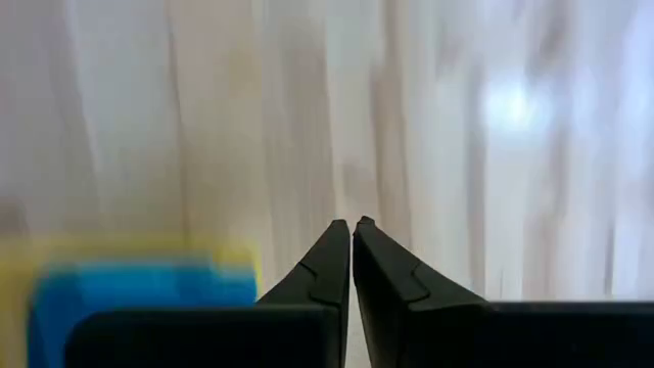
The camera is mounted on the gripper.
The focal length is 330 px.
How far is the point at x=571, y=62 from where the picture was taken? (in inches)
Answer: 11.6 inches
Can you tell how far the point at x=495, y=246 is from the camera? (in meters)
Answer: 0.293 meters
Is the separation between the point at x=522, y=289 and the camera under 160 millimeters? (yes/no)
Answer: no
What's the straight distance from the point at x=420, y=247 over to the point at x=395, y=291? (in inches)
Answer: 8.4 inches
